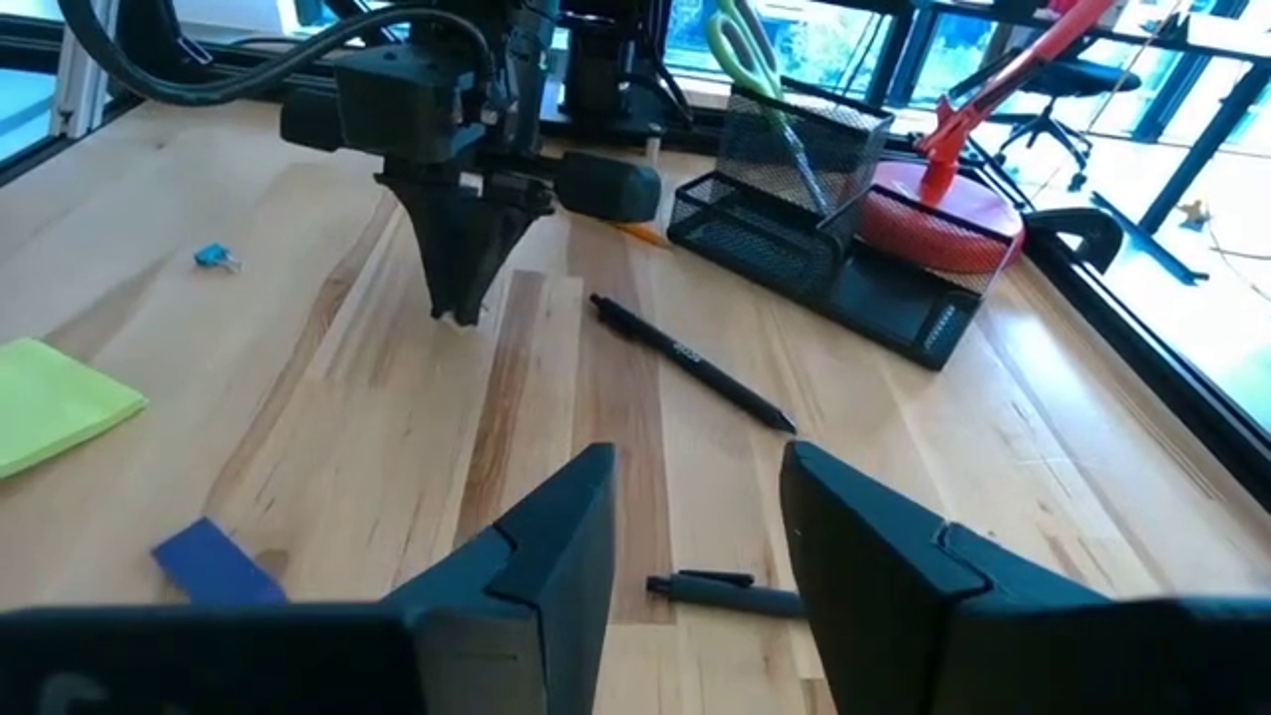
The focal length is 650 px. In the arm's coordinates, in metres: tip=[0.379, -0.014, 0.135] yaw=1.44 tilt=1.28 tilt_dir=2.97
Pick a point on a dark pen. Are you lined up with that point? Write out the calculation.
Dark pen: at (620, 318)
Where the gripper would land, going straight down: below the picture
Offset right in the picture ≈ -0.009 m
Offset up in the picture ≈ 0.235 m
Picture right, in the arm's axes = (cos(yaw), sin(yaw)) = (cos(1.44), sin(1.44)) = (0.130, 0.991)
Picture up, in the arm's axes = (-sin(yaw), cos(yaw)) = (-0.991, 0.130)
Move = offset right * picture right + offset up * picture up = -0.009 * (0.130, 0.991) + 0.235 * (-0.991, 0.130) = (-0.234, 0.022) m
Target = tip + move = (0.379, -0.014) + (-0.234, 0.022) = (0.145, 0.008) m
Distance to move = sqrt((-0.234)^2 + 0.022^2) = 0.235 m
Lined up (within 0.02 m)? 0.235 >= 0.02, so no
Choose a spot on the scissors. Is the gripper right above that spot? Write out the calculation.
Scissors: at (739, 42)
Where the gripper would land, going straight down: below the picture
Offset right in the picture ≈ 0.049 m
Offset up in the picture ≈ 0.393 m
Picture right, in the arm's axes = (cos(yaw), sin(yaw)) = (cos(1.44), sin(1.44)) = (0.130, 0.991)
Picture up, in the arm's axes = (-sin(yaw), cos(yaw)) = (-0.991, 0.130)
Move = offset right * picture right + offset up * picture up = 0.049 * (0.130, 0.991) + 0.393 * (-0.991, 0.130) = (-0.383, 0.100) m
Target = tip + move = (0.379, -0.014) + (-0.383, 0.100) = (-0.004, 0.086) m
Distance to move = sqrt((-0.383)^2 + 0.100^2) = 0.396 m
Lined up (within 0.02 m)? 0.396 >= 0.02, so no
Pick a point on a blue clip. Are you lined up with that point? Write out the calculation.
Blue clip: at (213, 257)
Where the gripper would land, going straight down: below the picture
Offset right in the picture ≈ -0.242 m
Offset up in the picture ≈ 0.248 m
Picture right, in the arm's axes = (cos(yaw), sin(yaw)) = (cos(1.44), sin(1.44)) = (0.130, 0.991)
Picture up, in the arm's axes = (-sin(yaw), cos(yaw)) = (-0.991, 0.130)
Move = offset right * picture right + offset up * picture up = -0.242 * (0.130, 0.991) + 0.248 * (-0.991, 0.130) = (-0.277, -0.208) m
Target = tip + move = (0.379, -0.014) + (-0.277, -0.208) = (0.102, -0.222) m
Distance to move = sqrt((-0.277)^2 + (-0.208)^2) = 0.346 m
Lined up (within 0.02 m)? 0.346 >= 0.02, so no
